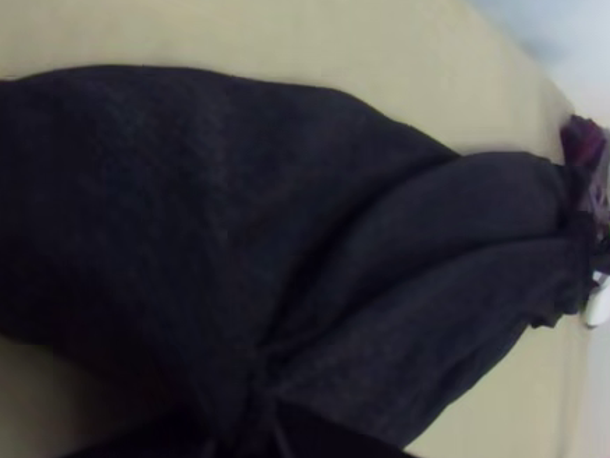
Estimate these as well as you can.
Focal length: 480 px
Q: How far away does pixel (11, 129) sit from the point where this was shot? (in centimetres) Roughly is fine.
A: Looks like 11 centimeters.
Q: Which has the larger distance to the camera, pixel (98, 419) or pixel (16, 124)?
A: Farther: pixel (98, 419)
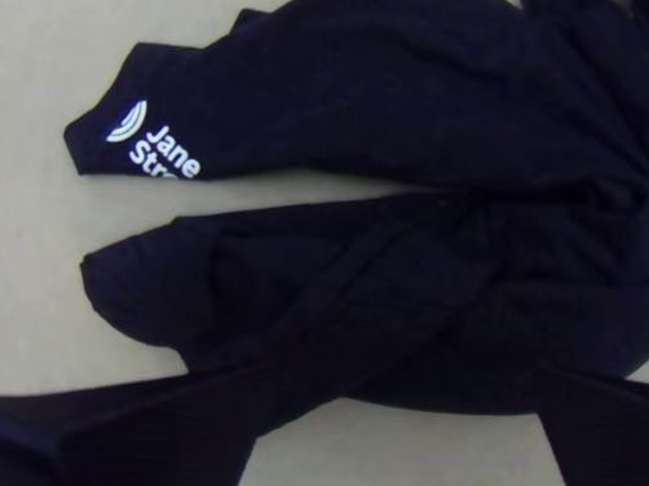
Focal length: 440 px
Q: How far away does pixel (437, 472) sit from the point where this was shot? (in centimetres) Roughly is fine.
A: Looks like 17 centimeters.
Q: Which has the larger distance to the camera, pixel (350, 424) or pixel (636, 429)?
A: Farther: pixel (350, 424)
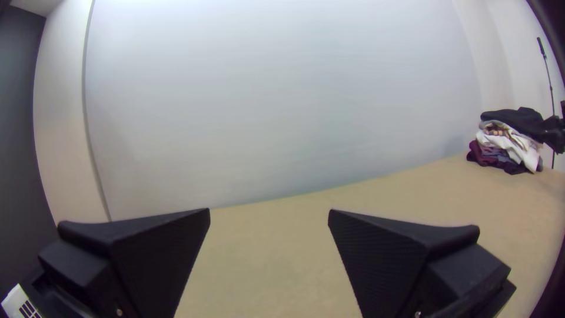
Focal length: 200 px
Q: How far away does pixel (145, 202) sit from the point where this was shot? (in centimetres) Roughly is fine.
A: Looks like 58 centimeters.
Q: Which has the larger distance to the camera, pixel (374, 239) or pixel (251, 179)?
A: Farther: pixel (251, 179)
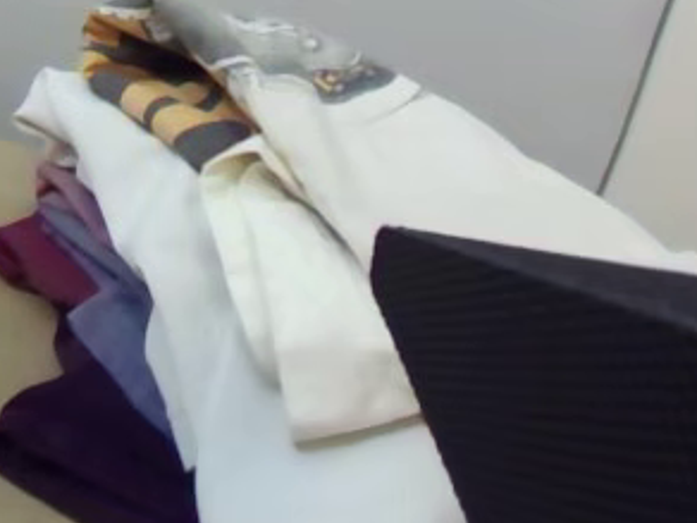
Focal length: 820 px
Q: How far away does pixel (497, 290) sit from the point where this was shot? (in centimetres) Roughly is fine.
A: Looks like 9 centimeters.
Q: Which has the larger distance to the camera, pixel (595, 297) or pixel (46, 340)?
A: Farther: pixel (46, 340)
